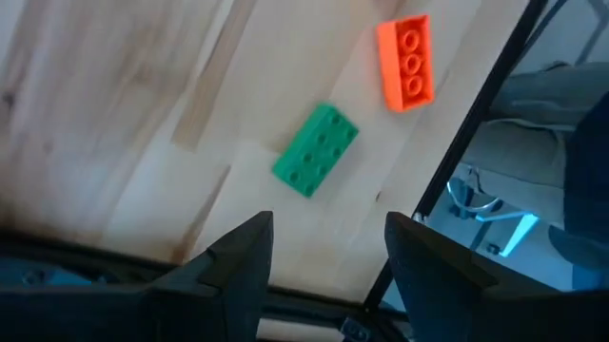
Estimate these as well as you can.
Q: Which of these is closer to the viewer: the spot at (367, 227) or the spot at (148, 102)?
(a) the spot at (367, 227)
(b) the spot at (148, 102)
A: b
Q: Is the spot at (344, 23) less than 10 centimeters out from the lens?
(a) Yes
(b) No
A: b
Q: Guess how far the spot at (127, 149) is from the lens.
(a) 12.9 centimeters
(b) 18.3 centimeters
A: b
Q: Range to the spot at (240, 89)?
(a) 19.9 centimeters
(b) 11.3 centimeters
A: a
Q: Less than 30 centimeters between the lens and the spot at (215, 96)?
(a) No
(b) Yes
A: b
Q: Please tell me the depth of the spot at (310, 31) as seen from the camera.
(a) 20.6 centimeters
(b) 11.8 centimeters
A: a
